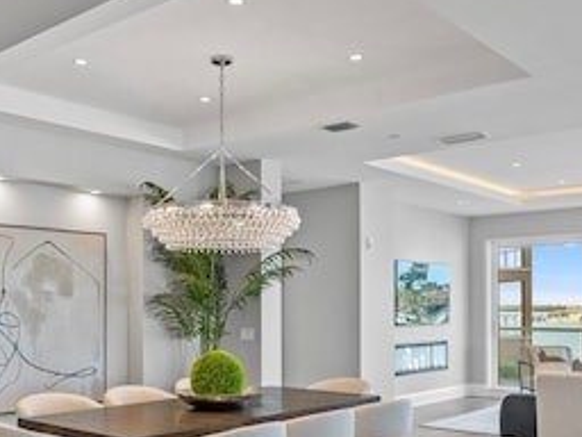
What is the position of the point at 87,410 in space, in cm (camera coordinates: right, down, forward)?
(-127, 119, 439)

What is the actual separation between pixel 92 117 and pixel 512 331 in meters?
8.12

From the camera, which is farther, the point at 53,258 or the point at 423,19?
the point at 53,258

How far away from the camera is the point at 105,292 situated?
631 cm

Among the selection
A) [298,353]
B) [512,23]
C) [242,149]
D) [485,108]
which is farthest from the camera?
[298,353]

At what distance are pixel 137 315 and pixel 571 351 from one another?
734cm

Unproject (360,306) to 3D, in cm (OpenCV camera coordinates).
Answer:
(75, 98, 815)

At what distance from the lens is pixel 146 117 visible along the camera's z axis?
240 inches

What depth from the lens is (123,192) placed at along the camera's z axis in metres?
6.35

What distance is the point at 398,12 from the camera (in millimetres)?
4259

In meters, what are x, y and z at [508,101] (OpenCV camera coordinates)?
(1.42, -0.75, 5.14)

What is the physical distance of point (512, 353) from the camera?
38.1ft

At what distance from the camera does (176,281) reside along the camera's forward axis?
6587 millimetres

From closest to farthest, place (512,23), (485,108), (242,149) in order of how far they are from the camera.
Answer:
(512,23)
(485,108)
(242,149)

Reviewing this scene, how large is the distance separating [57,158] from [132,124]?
68 centimetres

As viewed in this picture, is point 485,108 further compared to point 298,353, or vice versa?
point 298,353

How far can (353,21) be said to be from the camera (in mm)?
4365

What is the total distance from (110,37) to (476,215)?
8352 mm

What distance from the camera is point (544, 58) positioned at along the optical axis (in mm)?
4280

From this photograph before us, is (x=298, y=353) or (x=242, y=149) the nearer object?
(x=242, y=149)

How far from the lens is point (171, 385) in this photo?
651cm

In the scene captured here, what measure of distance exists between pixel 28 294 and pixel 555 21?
4.21 metres

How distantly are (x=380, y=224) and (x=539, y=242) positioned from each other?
395 centimetres
